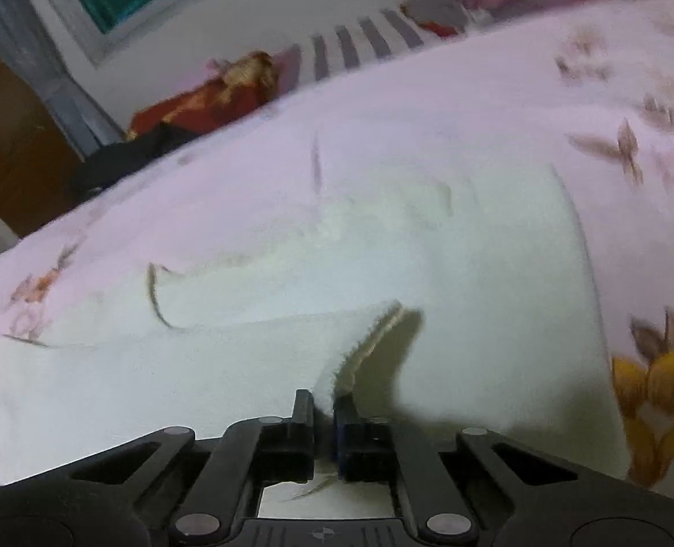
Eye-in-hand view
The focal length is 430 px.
Point 67,245 lies at roughly 43.2 cm from the camera.
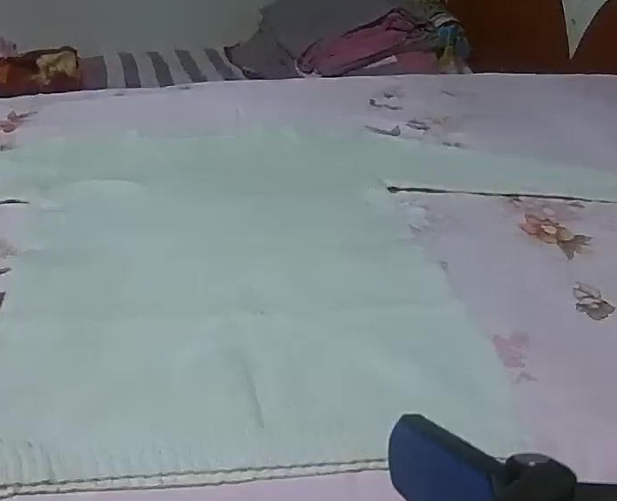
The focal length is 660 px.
The pale white knit sweater near 220,297 lies at roughly 45.4 cm from the camera.
